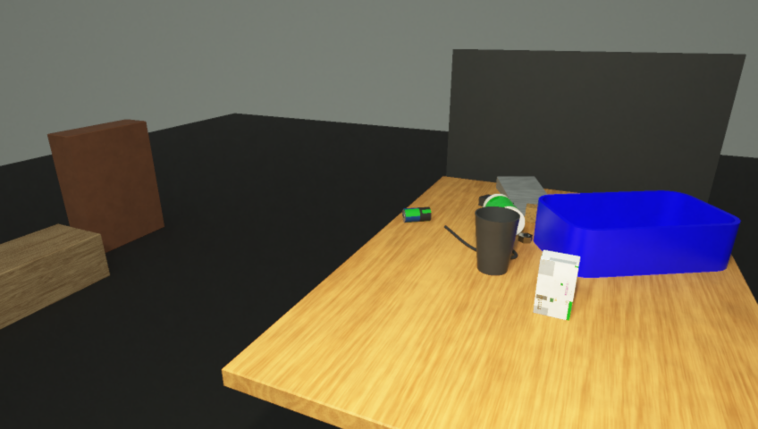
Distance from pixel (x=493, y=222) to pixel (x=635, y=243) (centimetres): 26 cm
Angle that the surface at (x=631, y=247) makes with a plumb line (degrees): 0°
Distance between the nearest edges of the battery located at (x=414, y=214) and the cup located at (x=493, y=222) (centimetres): 21 cm
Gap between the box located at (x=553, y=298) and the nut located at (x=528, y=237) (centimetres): 24 cm
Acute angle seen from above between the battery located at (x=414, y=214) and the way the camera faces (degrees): 79°
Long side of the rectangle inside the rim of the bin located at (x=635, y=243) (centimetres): 31 cm
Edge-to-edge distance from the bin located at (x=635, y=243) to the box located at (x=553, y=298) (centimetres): 12 cm
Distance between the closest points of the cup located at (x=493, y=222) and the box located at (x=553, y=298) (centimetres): 9 cm
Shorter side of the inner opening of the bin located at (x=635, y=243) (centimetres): 18 cm
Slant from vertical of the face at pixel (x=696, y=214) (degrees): 0°
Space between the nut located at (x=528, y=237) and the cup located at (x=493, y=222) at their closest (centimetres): 11 cm
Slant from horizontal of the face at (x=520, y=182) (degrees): 9°
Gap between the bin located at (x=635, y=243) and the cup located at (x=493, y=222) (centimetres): 9 cm
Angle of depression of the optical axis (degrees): 21°
